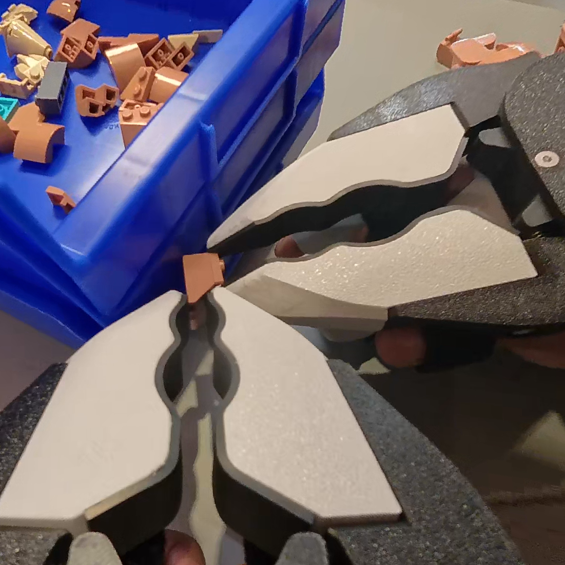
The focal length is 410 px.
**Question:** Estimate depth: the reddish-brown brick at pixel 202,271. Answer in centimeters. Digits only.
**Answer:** 14.3

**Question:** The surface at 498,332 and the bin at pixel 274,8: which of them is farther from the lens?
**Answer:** bin at pixel 274,8

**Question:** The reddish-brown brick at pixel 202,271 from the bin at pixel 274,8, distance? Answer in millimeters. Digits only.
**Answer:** 98

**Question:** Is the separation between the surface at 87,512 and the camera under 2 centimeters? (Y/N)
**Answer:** N

